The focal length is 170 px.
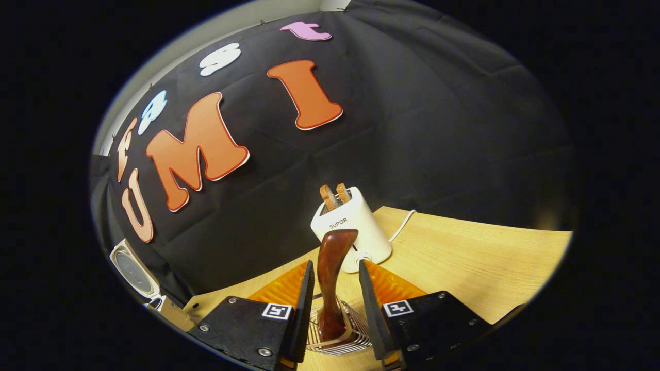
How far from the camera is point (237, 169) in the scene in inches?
14.75

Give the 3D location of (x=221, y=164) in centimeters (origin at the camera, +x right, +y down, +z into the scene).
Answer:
(-28.5, -7.6, 35.6)

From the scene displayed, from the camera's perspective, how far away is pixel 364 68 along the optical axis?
16.65 inches

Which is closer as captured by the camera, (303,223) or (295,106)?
(295,106)

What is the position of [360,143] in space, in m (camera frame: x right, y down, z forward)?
(0.086, -0.156, 0.465)

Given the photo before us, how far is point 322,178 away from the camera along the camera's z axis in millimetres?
452

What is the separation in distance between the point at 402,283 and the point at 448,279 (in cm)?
17.9

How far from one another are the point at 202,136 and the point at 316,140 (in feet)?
1.08

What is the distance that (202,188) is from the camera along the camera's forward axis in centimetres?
35.0

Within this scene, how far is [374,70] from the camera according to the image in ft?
1.36

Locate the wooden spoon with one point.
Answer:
[331, 278]

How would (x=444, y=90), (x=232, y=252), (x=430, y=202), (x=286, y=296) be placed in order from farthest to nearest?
(x=430, y=202)
(x=232, y=252)
(x=444, y=90)
(x=286, y=296)

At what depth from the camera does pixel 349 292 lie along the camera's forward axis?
255 millimetres

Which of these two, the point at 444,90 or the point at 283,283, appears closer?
the point at 283,283

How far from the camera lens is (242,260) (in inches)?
16.64

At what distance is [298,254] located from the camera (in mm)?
478

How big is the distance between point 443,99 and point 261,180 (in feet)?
1.90

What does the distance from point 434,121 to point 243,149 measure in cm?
54.4
